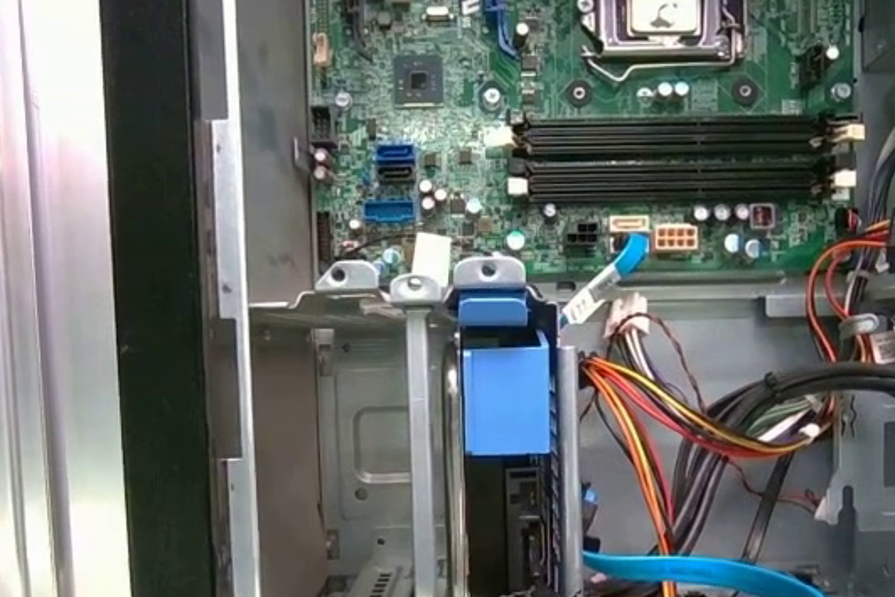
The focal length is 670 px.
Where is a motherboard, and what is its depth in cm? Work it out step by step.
Pixel: (535, 112)
Opposite edges: (312, 121), (855, 121)
Span in the image = 855 − 312 = 543 px
Real span ≈ 23.9 cm
Depth = focal length × real span / span in the image = 670 × 23.9 / 543 = 29.5 cm
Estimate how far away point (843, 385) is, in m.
0.250
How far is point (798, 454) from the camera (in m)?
0.321
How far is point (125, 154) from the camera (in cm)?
14.4
